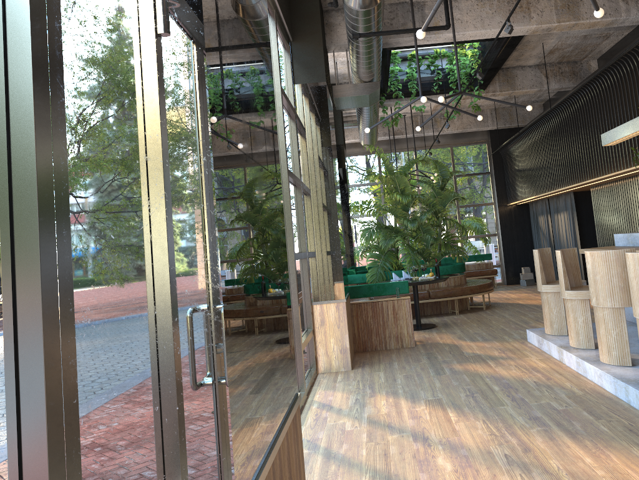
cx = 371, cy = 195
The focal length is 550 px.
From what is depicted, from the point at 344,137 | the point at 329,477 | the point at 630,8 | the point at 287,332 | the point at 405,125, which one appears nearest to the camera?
the point at 287,332

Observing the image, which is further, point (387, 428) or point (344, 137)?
point (344, 137)

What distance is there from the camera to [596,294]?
4.81 meters

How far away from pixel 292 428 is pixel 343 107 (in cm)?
626

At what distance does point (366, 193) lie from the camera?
1459 centimetres

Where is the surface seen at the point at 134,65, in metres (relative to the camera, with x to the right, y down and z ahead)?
(-0.58, -0.31, 1.34)

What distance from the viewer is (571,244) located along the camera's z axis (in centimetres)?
1124

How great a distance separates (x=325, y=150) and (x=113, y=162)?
5039 mm

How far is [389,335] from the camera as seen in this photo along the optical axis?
7.14 m

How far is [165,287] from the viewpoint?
4.25ft

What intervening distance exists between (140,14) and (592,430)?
3653mm

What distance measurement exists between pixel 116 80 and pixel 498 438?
3.34 meters

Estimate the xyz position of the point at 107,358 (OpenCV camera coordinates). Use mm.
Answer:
(-611, 376, 1281)

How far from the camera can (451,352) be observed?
658 cm

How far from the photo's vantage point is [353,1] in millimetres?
5038

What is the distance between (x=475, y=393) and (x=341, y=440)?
139 centimetres

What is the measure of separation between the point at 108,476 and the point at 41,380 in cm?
27

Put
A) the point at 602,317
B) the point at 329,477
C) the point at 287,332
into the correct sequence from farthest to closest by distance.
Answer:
the point at 602,317
the point at 329,477
the point at 287,332

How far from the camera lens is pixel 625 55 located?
720 cm

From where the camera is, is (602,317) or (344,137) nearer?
(602,317)

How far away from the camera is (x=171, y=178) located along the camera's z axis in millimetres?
1317

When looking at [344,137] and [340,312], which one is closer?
[340,312]

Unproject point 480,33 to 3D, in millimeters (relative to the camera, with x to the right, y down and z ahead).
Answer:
(1415, -2130, 7287)
